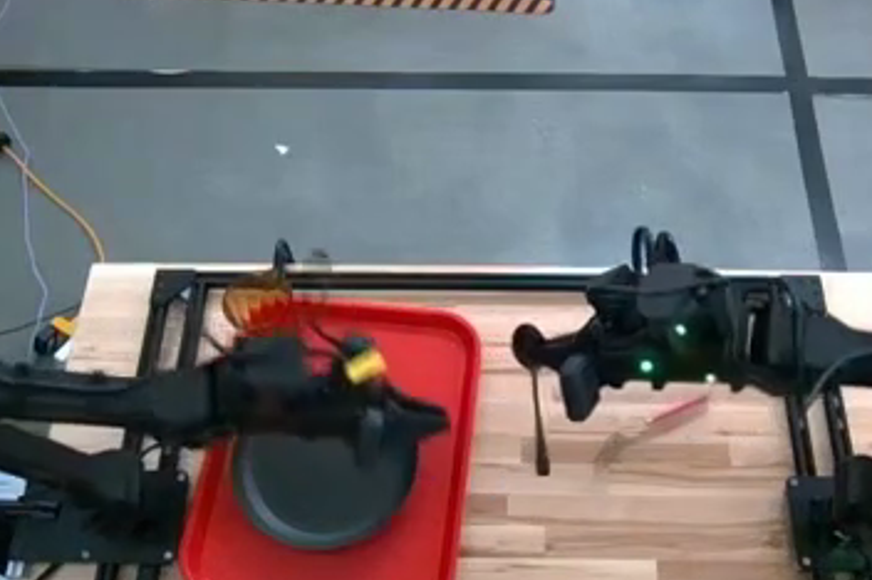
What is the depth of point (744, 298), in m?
0.704
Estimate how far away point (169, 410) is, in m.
0.745
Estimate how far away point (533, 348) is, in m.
0.819
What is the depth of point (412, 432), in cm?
80.6
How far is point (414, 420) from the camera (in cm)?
79.8
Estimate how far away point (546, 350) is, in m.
0.807
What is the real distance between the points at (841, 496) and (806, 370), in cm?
31.2
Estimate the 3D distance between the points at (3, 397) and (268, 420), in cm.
22.8
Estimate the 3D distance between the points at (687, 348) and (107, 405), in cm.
52.5
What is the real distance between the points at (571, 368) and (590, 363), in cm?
2.5
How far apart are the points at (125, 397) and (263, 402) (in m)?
0.130
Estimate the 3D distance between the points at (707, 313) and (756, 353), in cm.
7.2
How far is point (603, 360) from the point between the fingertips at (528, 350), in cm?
9.8
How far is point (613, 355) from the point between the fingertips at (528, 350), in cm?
10.8
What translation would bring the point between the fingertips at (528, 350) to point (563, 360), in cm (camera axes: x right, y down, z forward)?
2.3, 1.7, -11.1
